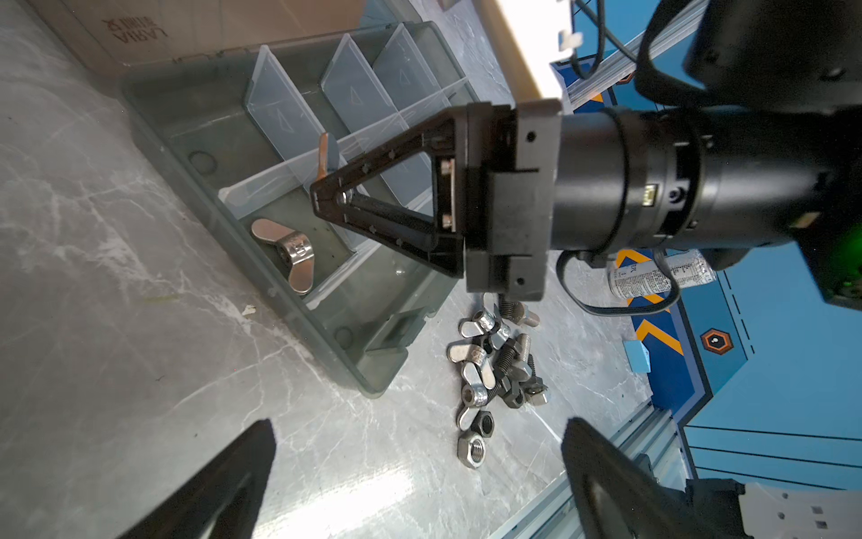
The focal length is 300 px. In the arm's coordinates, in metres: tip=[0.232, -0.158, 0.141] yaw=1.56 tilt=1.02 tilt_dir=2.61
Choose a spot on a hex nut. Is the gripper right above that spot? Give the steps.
Hex nut: at (471, 442)
Going straight down, the gripper lands at: (284, 415)
Offset right in the image ≈ 0.155 m
Offset up in the image ≈ -0.026 m
Image right, in the arm's axes = (cos(yaw), sin(yaw)) = (cos(1.56), sin(1.56)) = (0.011, 1.000)
Image up, in the arm's axes = (-sin(yaw), cos(yaw)) = (-1.000, 0.011)
Move = offset right × image right + offset up × image up = 0.155 × (0.011, 1.000) + (-0.026) × (-1.000, 0.011) = (0.028, 0.155) m
New position = tip + move = (0.232, -0.158) + (0.028, 0.155) = (0.260, -0.003) m
Length of the move = √(0.028² + 0.155²) = 0.158 m
Lined up (within 0.02 m)? 0.158 ≥ 0.02, so no
